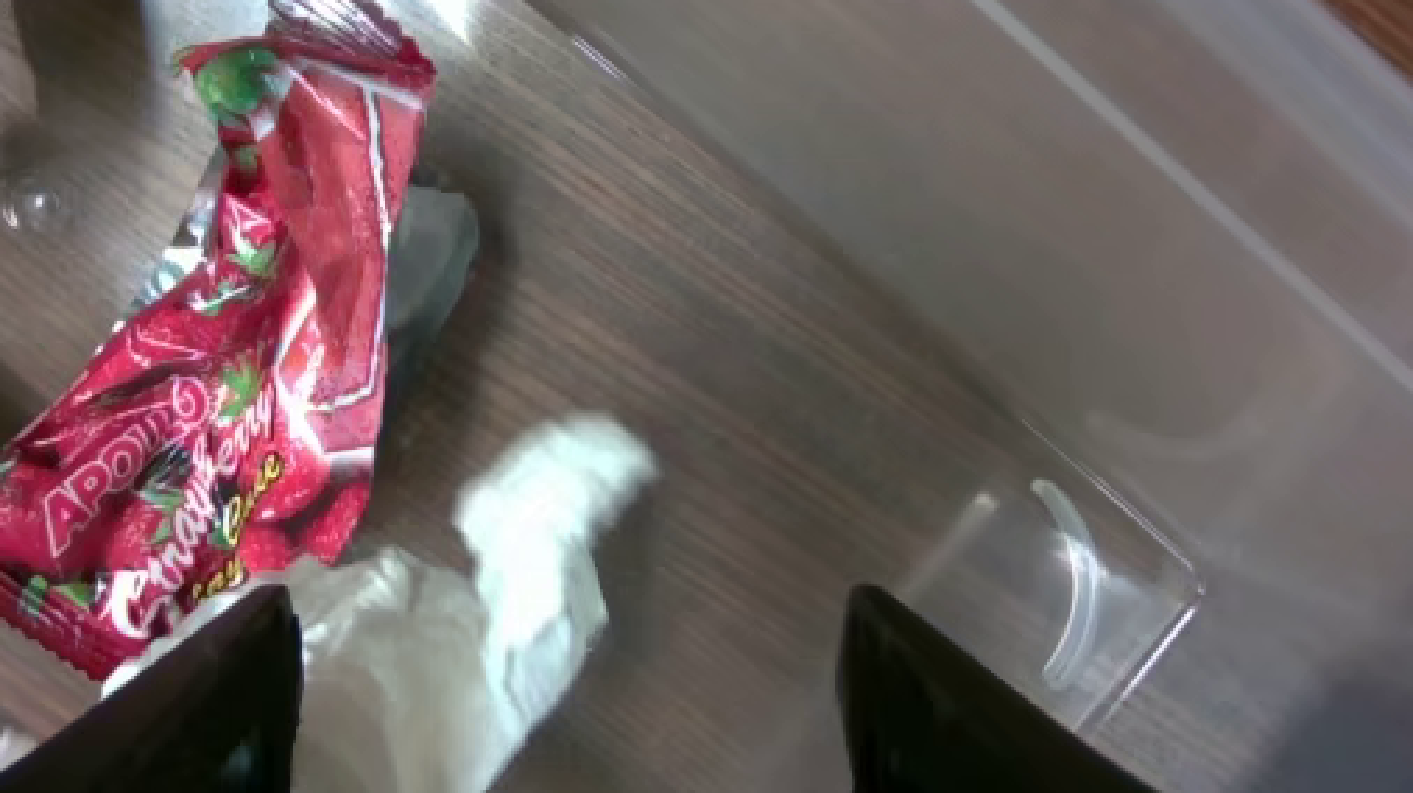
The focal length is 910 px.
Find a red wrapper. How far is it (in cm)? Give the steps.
Location: (180, 478)
Endpoints: (52, 650), (416, 44)
Size in the image = √((416 - 52)² + (650 - 44)²) = 707 px
True size ≈ 10.5 cm
Depth = focal length × true size / size in the image = 910 × 10.5 / 707 = 13.5 cm
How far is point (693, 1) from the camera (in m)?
0.156
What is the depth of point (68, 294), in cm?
15.8
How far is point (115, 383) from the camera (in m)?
0.138
